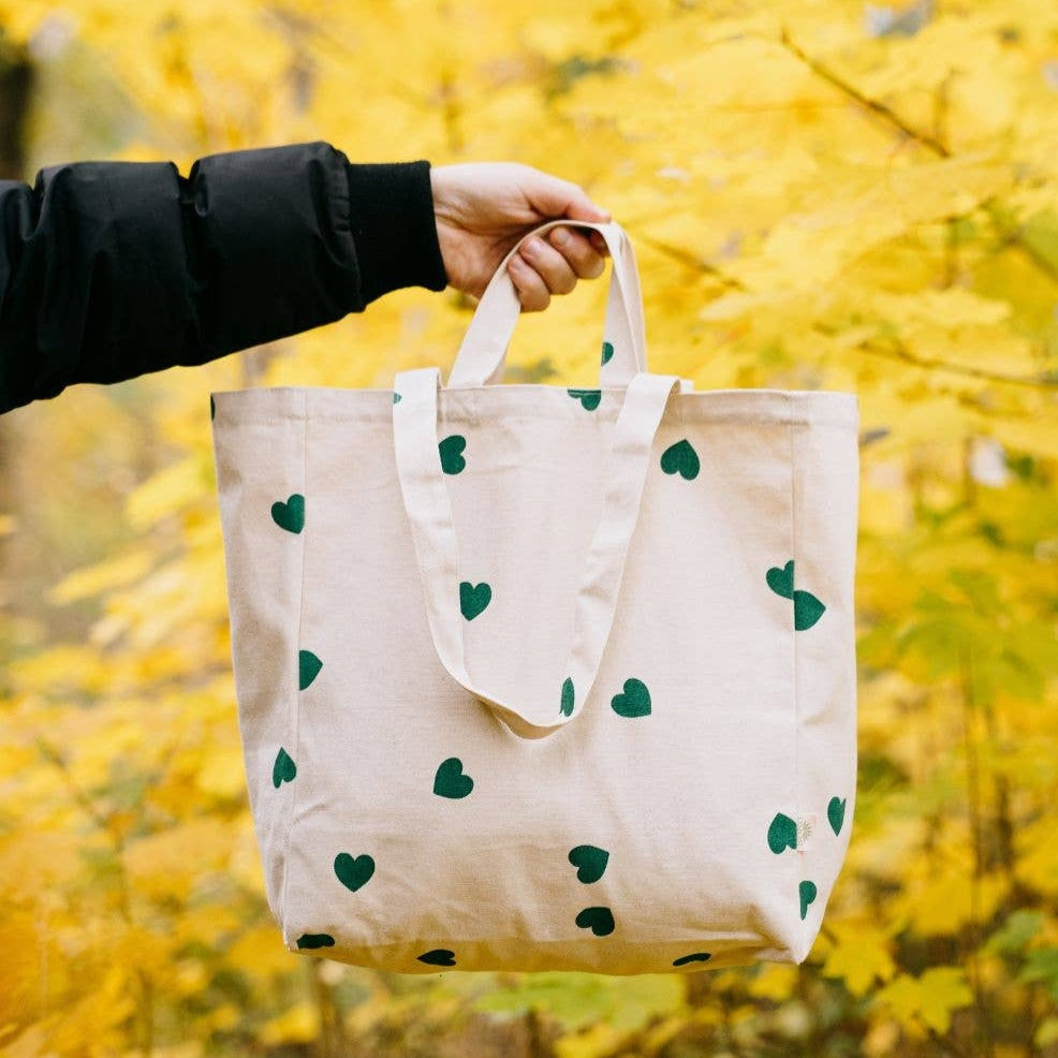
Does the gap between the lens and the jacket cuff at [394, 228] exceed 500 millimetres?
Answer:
Yes
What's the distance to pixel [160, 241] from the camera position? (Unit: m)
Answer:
1.045 metres
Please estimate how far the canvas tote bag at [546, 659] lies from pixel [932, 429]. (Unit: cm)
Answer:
49.8 centimetres
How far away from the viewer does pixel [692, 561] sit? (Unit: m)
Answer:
1.059 metres
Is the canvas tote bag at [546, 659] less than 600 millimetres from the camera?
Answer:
No
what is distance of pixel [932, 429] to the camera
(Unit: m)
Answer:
1.374 metres
